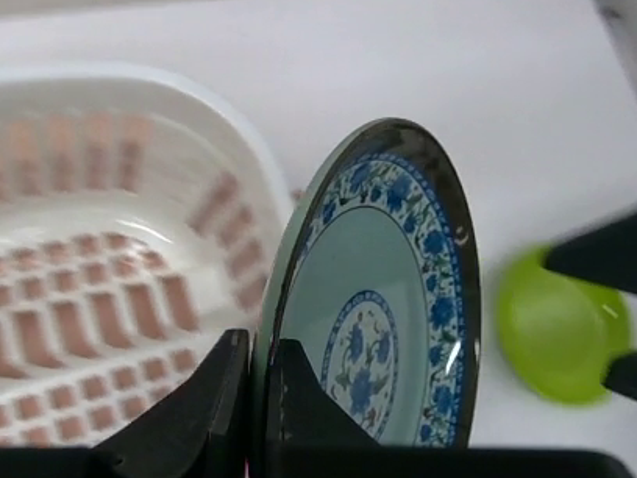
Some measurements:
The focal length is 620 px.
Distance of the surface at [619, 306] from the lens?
Depth: 59.7 cm.
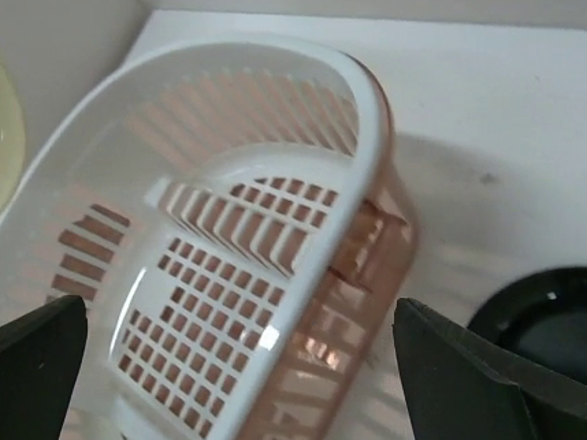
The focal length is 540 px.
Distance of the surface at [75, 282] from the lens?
Depth: 52.7 cm.
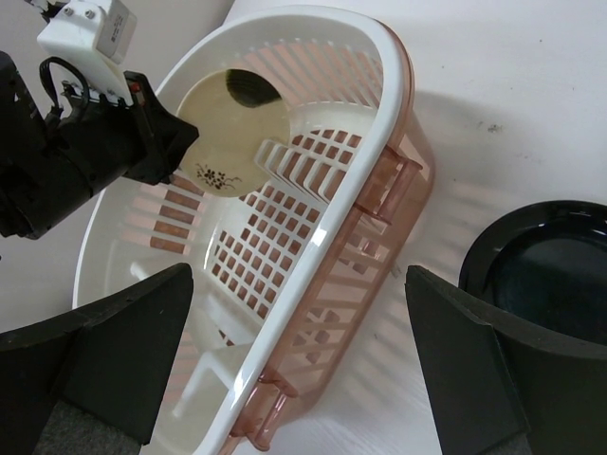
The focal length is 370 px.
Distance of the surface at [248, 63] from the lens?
Depth: 41.8 cm.
